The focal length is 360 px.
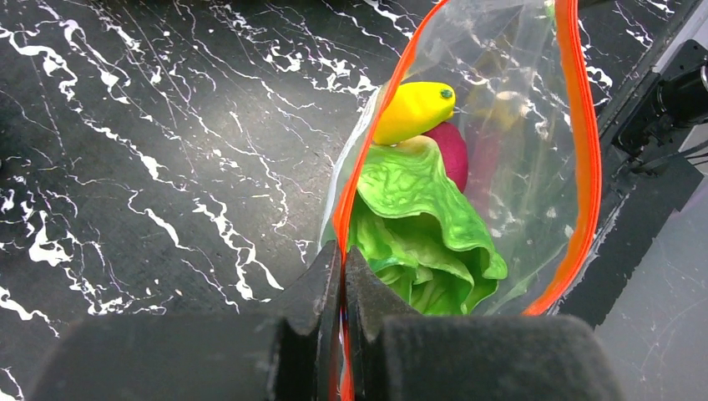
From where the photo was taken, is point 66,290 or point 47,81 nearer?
point 66,290

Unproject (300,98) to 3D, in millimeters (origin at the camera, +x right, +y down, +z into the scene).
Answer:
(-53, -119, 405)

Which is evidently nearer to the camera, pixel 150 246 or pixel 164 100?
pixel 150 246

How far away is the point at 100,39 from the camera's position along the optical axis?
392 mm

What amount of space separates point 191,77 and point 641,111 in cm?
54.3

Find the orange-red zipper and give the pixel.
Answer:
[582, 167]

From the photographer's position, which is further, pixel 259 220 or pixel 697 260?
pixel 697 260

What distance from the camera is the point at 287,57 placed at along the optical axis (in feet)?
1.36

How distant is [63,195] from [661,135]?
2.252 ft

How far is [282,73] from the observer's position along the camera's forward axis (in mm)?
409

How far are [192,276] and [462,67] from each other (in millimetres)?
379

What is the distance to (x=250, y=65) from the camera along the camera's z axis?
1.332ft

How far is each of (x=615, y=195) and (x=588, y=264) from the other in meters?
0.10

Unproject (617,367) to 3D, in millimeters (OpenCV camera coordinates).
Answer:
(293, 177, 387)

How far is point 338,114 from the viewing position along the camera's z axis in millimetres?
406

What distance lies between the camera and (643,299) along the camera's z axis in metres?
0.41

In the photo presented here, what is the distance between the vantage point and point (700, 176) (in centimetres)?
44.3

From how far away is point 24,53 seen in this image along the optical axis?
1.247ft
